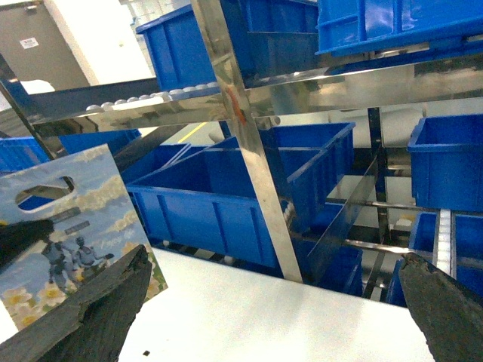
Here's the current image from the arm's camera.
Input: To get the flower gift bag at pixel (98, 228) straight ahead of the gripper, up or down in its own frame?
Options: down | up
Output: down
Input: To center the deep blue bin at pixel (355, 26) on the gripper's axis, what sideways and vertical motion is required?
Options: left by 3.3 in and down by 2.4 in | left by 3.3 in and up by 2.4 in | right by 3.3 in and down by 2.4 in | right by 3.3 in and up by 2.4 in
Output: right by 3.3 in and up by 2.4 in
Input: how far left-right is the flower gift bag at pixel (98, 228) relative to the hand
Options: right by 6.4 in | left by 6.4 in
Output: left by 6.4 in
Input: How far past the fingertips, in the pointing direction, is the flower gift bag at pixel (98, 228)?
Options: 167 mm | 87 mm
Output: 167 mm
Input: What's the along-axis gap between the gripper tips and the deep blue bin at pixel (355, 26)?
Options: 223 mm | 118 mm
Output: 223 mm
